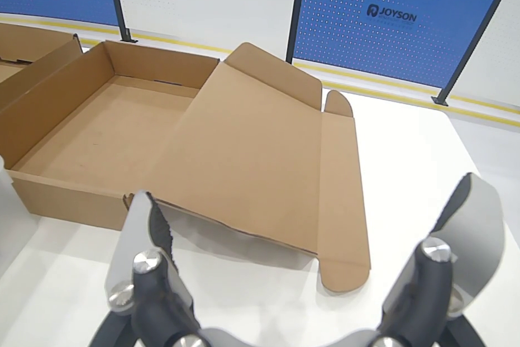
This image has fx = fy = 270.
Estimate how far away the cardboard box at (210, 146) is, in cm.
36.9
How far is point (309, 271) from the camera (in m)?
0.297
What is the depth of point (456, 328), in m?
0.077
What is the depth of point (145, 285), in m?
0.075
